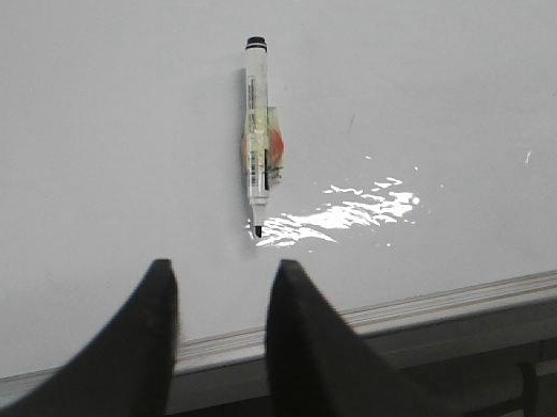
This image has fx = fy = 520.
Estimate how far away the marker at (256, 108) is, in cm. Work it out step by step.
Actual size ~ 13.8 cm
Edges: (256, 36), (256, 236)
Size in the image = 236 - 36 = 200 px
Distance = focal length * actual size / size in the image = 520 * 13.8 / 200 = 35.9 cm
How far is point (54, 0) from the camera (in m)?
0.399
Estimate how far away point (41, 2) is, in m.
0.399
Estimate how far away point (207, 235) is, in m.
0.365
